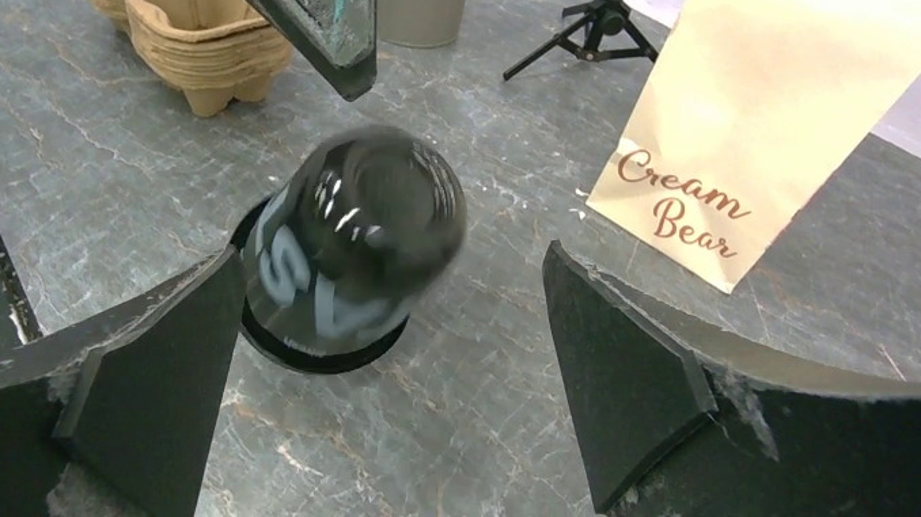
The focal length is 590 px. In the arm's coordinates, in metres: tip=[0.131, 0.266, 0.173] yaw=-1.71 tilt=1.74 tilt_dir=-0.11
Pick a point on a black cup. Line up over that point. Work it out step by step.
Black cup: pixel (351, 240)
Going straight down, the gripper lands at: (345, 512)
Gap right in the picture ≈ -0.011 m
Gap up in the picture ≈ 0.043 m
Picture right, in the arm's axes = (cos(yaw), sin(yaw)) = (cos(-1.71), sin(-1.71)) = (-0.139, -0.990)
Picture up, in the arm's axes = (-sin(yaw), cos(yaw)) = (0.990, -0.139)
Move = gap right × picture right + gap up × picture up = -0.011 × (-0.139, -0.990) + 0.043 × (0.990, -0.139) = (0.044, 0.005) m
New position = tip + move = (0.131, 0.266) + (0.044, 0.005) = (0.175, 0.271) m
Distance to move = √(0.044² + 0.005²) = 0.044 m
Already lined up (within 0.02 m)? 0.044 ≥ 0.02, so no
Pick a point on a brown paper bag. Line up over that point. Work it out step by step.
Brown paper bag: pixel (777, 69)
Going straight down, the gripper lands at: (345, 512)
Gap right in the picture ≈ 0.205 m
Gap up in the picture ≈ 0.174 m
Picture right, in the arm's axes = (cos(yaw), sin(yaw)) = (cos(-1.71), sin(-1.71)) = (-0.139, -0.990)
Picture up, in the arm's axes = (-sin(yaw), cos(yaw)) = (0.990, -0.139)
Move = gap right × picture right + gap up × picture up = 0.205 × (-0.139, -0.990) + 0.174 × (0.990, -0.139) = (0.144, -0.227) m
New position = tip + move = (0.131, 0.266) + (0.144, -0.227) = (0.275, 0.039) m
Distance to move = √(0.144² + (-0.227)²) = 0.269 m
Already lined up (within 0.02 m)? 0.269 ≥ 0.02, so no
